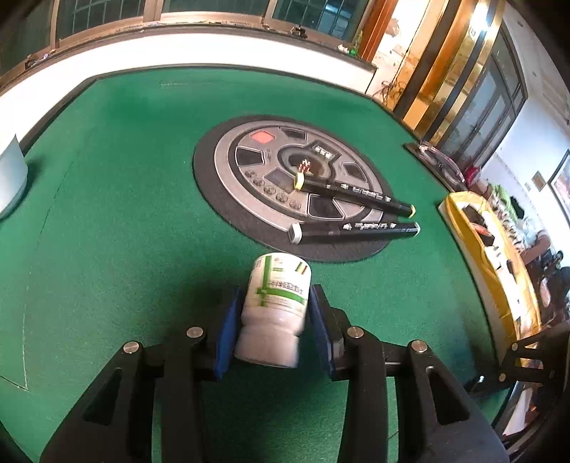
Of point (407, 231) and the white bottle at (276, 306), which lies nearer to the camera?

white bottle at (276, 306)

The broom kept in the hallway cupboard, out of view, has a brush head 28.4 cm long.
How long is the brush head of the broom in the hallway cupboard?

The broom's brush head is 28.4 cm long.

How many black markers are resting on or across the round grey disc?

There are two black markers.

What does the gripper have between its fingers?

A small white bottle with green on its label is between the gripper's fingers.

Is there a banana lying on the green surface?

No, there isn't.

